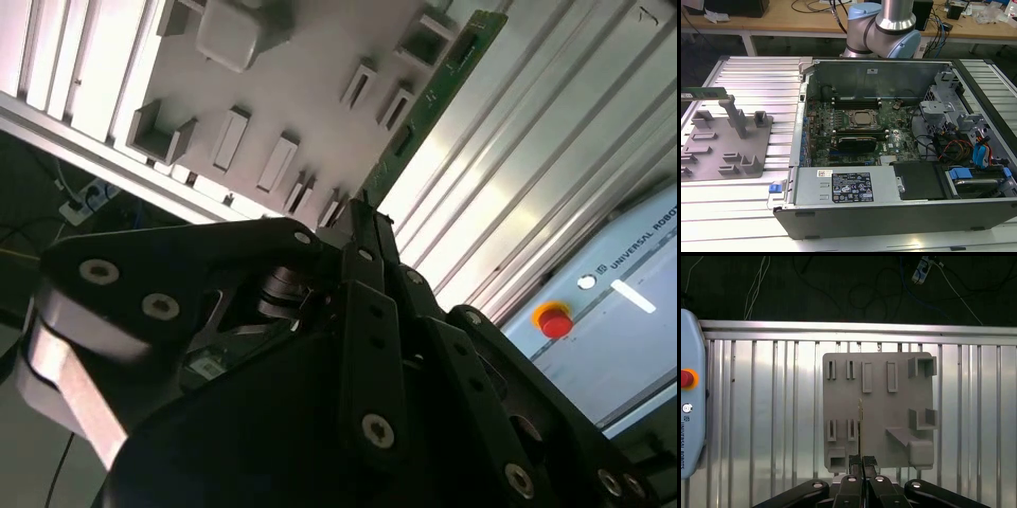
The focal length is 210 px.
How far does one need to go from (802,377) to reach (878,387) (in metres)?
0.145

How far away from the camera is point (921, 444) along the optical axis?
10.03 inches

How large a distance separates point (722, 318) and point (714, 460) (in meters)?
1.095

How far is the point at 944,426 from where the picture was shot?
40.2 cm

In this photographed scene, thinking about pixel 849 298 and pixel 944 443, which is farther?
pixel 849 298

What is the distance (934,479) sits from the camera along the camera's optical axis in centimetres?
39.9

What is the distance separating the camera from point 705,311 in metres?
1.210

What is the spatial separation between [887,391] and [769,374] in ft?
0.737

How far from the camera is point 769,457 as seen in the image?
39.1cm

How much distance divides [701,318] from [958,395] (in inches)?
55.20

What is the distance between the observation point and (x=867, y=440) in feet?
1.277

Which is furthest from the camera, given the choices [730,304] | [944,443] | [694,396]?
[730,304]

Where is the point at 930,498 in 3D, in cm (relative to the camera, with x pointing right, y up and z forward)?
(3.9, -5.4, 9.8)

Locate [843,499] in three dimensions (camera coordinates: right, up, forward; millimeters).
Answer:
(-2, -50, 89)

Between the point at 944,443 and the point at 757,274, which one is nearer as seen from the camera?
the point at 944,443

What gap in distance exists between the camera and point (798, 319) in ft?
4.001

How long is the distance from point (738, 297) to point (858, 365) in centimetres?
116.9

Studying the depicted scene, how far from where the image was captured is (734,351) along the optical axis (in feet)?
1.305

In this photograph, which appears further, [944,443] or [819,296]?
[819,296]

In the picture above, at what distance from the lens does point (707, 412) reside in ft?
1.267

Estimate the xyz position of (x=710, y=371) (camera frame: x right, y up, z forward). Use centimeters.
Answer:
(-26.2, 2.5, 39.2)

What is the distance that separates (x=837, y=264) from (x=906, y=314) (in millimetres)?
512

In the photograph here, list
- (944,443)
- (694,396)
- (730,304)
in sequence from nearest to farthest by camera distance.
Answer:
(694,396)
(944,443)
(730,304)
